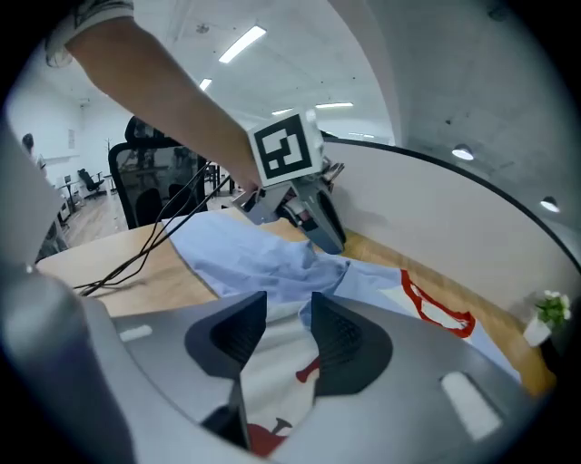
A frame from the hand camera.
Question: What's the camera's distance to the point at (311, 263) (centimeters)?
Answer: Depth: 22.3 cm.

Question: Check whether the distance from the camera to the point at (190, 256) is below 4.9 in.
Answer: no

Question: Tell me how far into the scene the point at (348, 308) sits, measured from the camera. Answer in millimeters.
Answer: I'd say 76 mm.

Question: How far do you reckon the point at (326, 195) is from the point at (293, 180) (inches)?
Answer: approx 3.8 in

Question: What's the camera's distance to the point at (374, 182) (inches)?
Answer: Depth: 12.4 in.

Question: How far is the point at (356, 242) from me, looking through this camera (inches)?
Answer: Looks like 12.9 in.

